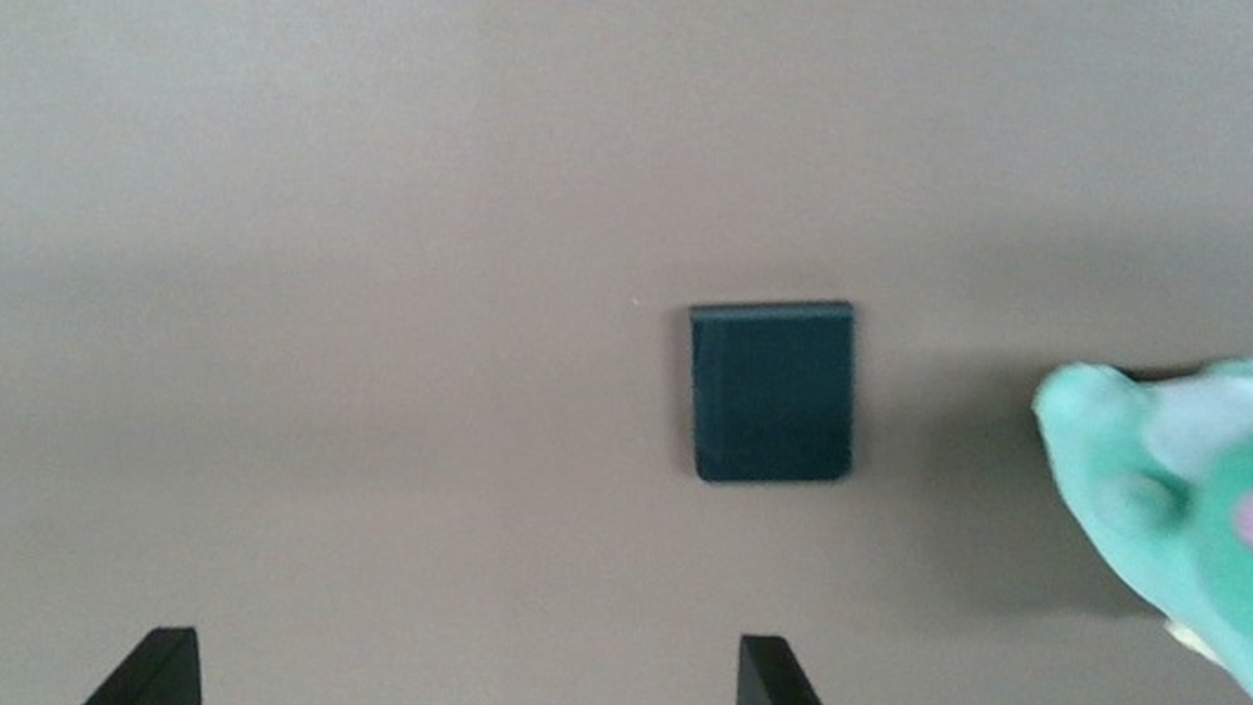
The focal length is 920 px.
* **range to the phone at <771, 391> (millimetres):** 420
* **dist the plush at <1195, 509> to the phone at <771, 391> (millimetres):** 166
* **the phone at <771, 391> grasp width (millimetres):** 73
